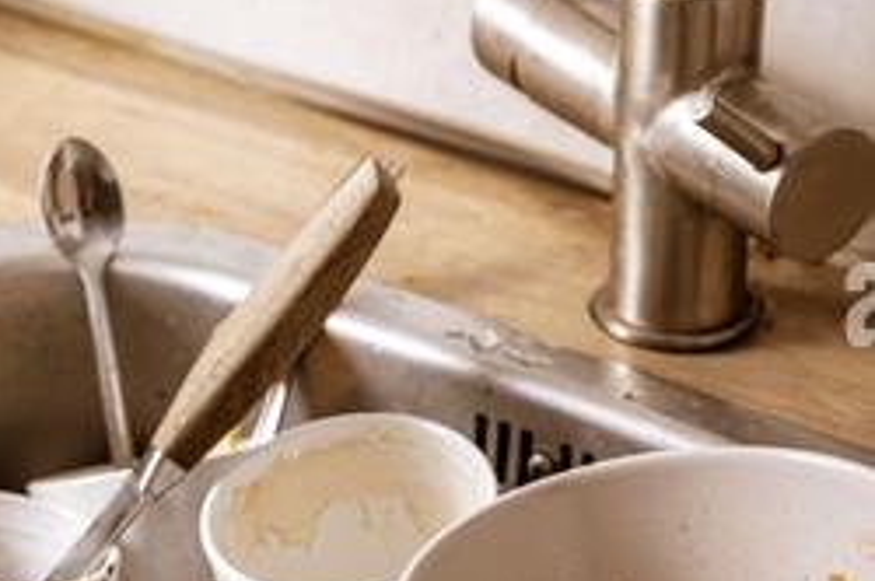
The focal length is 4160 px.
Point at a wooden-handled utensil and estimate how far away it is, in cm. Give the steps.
Position in the image: (253, 348)
Endpoints: (68, 579), (393, 169)
Size in pixels = √((393 − 68)² + (579 − 169)²) = 523 px
True size ≈ 18.8 cm
Depth = focal length × true size ÷ size in pixels = 4160 × 18.8 ÷ 523 = 149.5 cm
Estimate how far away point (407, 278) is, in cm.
158.7
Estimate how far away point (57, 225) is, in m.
1.593
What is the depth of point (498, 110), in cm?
168.2
